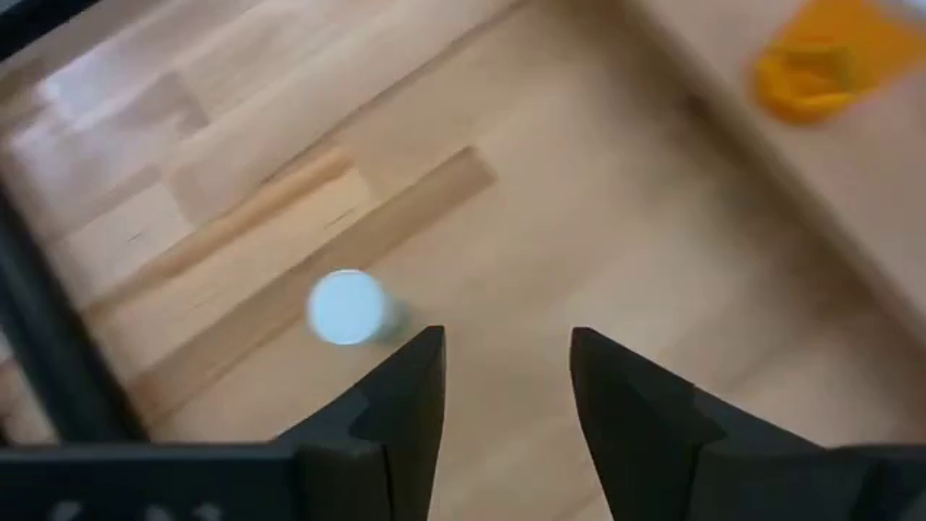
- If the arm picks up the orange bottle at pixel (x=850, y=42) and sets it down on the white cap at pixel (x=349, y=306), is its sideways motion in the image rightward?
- no
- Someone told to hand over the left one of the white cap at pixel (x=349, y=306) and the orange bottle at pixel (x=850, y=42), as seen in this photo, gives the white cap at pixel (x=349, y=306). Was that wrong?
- no
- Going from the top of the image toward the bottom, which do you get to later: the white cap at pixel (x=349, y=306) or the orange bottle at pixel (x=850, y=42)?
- the white cap
